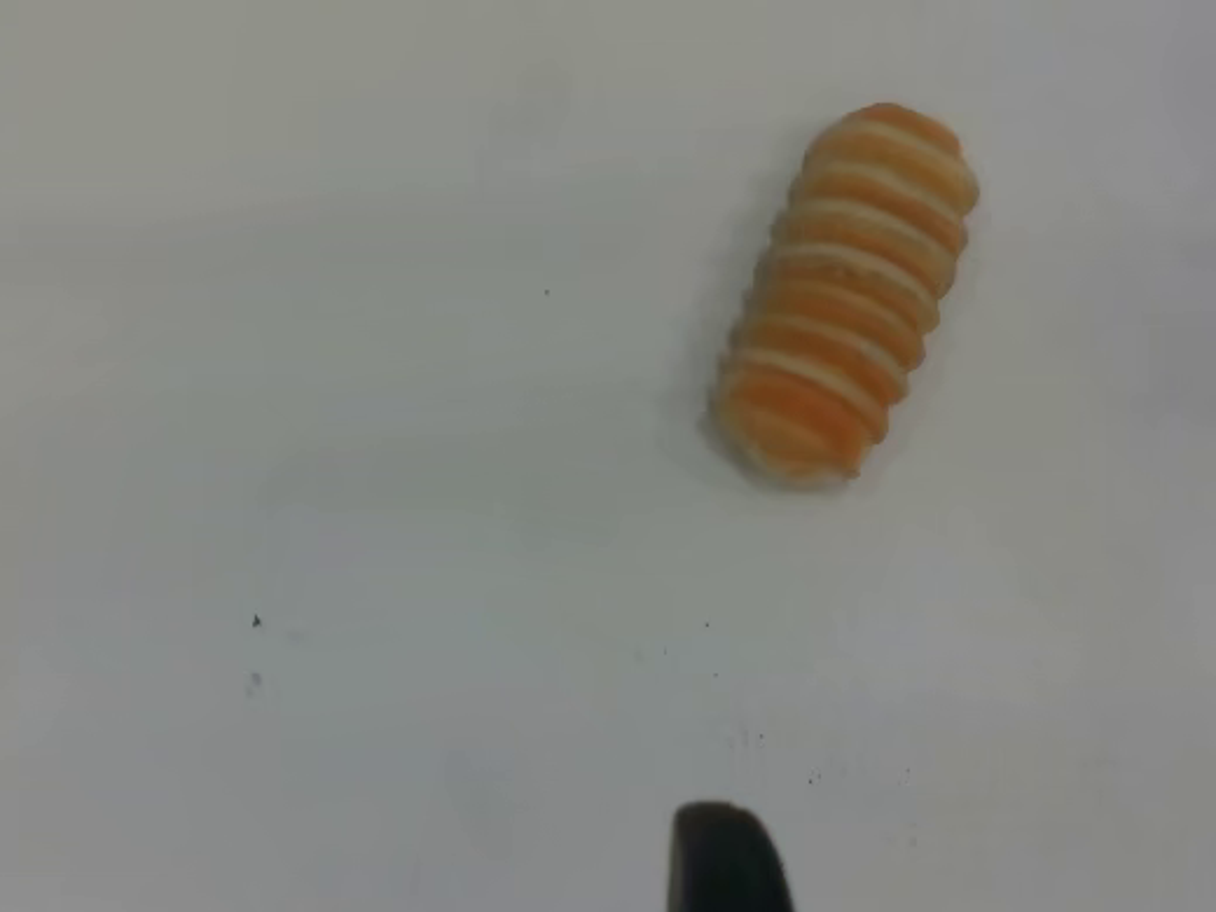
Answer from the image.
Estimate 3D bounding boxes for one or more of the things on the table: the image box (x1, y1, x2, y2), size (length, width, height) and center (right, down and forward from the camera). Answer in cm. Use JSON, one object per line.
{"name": "orange bread roll", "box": [711, 105, 977, 484], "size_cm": [14.1, 6.1, 4.1], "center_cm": [8.2, -5.3, 52.0]}

